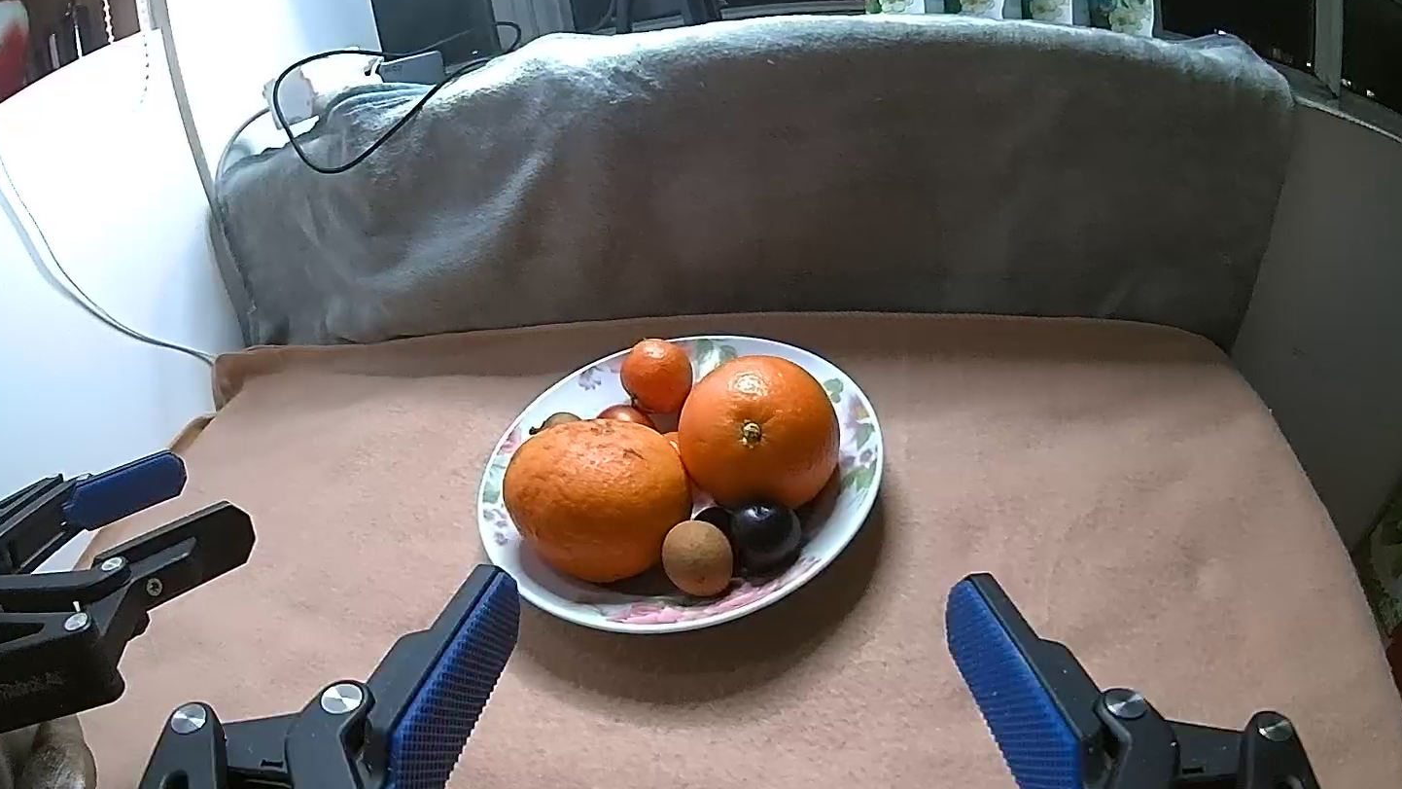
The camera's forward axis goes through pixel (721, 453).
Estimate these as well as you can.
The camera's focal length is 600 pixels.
<question>in camera coordinates (x right, y down, z forward), what is the position of the tangerine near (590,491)? use cm.</question>
<answer>(-4.8, 2.6, 20.2)</answer>
